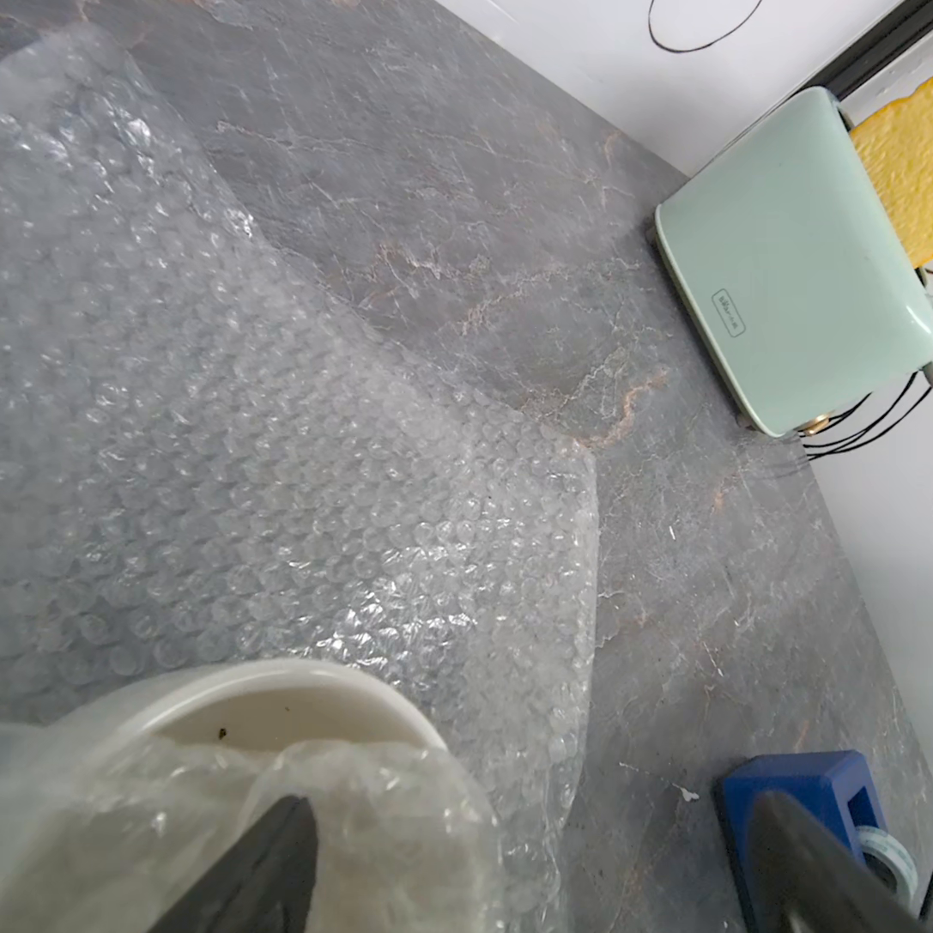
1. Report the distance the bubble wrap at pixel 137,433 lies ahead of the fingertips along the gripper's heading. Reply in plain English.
For the fingertips to be even with the bubble wrap at pixel 137,433, the arm must advance 10.5 centimeters.
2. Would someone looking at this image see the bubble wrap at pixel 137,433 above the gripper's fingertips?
Yes.
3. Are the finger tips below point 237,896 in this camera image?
No.
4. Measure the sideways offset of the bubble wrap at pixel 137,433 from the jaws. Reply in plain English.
The lateral shift required before the jaws line up with the bubble wrap at pixel 137,433 is 12.1 centimeters to the left.
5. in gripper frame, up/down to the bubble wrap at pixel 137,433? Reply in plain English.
In the gripper's frame, the bubble wrap at pixel 137,433 sits relative to its pointing line, up or down, at 2.1 centimeters up.
